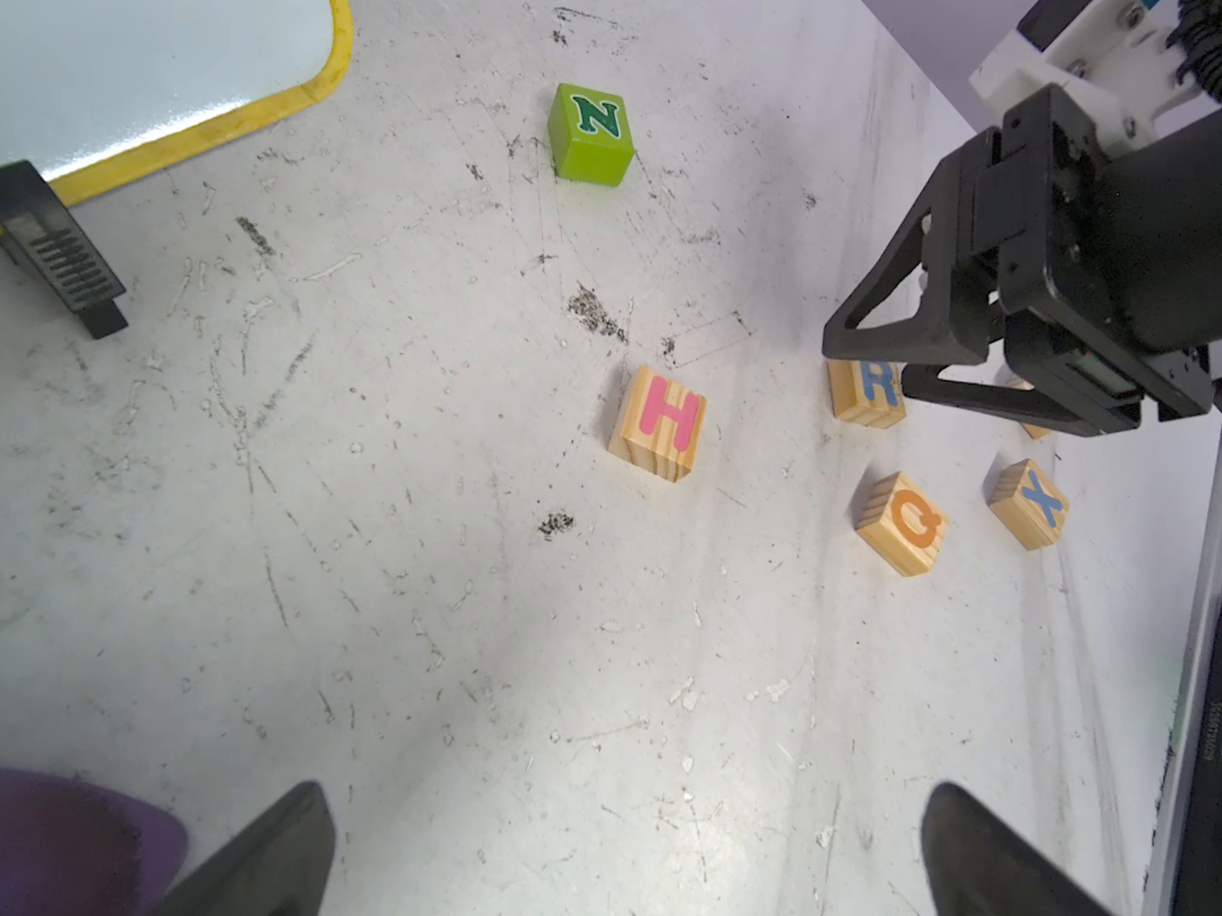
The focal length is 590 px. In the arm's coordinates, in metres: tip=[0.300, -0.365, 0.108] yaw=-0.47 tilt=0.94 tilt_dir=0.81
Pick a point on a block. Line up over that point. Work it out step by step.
Block: at (663, 413)
Where the gripper would land: (523, 794)
Error right in the picture ≈ 0.039 m
Error up in the picture ≈ 0.117 m
Picture right, in the arm's axes = (cos(yaw), sin(yaw)) = (cos(-0.47), sin(-0.47)) = (0.892, -0.453)
Picture up, in the arm's axes = (-sin(yaw), cos(yaw)) = (0.453, 0.892)
Move = error right * picture right + error up * picture up = 0.039 * (0.892, -0.453) + 0.117 * (0.453, 0.892) = (0.088, 0.087) m
New position = tip + move = (0.300, -0.365) + (0.088, 0.087) = (0.388, -0.278) m
Length of the move = sqrt(0.088^2 + 0.087^2) = 0.124 m
Lined up before the move (within 0.02 m)? 0.124 >= 0.02, so no
